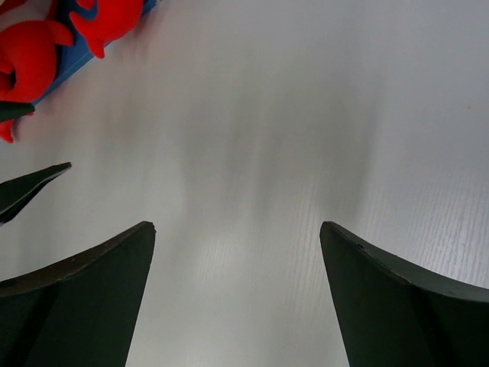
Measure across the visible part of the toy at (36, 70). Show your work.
Actual size ≈ 11.2 cm
Edge pixels: (36, 21), (36, 99)
Size in the image = 99 - 21 = 78 px
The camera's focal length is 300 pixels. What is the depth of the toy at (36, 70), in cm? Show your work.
Depth = focal length · actual size / size in the image = 300 · 11.2 / 78 = 43.1 cm
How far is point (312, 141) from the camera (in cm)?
31.8
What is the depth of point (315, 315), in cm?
31.6
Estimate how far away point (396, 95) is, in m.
0.284
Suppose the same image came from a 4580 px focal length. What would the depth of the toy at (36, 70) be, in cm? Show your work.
Depth = focal length · actual size / size in the image = 4580 · 11.2 / 78 = 657.6 cm
